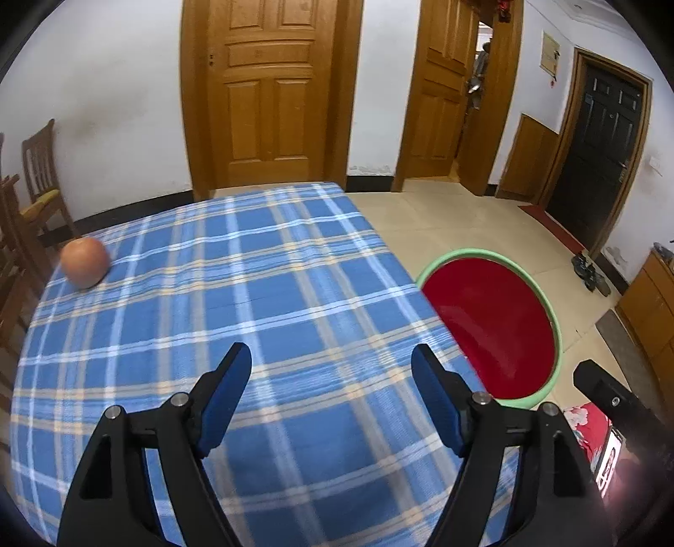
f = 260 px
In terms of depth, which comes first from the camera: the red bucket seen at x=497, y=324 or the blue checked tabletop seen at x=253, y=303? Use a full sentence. The red bucket seen at x=497, y=324 and the blue checked tabletop seen at x=253, y=303 differ in depth, and the closer of them is the blue checked tabletop.
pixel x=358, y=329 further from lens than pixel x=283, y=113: No.
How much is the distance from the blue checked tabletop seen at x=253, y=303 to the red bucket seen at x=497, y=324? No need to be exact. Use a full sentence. The 3D distance between the blue checked tabletop seen at x=253, y=303 and the red bucket seen at x=497, y=324 comes to 411 mm.
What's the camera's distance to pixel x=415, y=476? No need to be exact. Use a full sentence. From the look of it, pixel x=415, y=476 is 139 mm from the camera.
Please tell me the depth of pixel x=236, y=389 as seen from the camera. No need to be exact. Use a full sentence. From the viewpoint of this photo, pixel x=236, y=389 is 94 mm away.
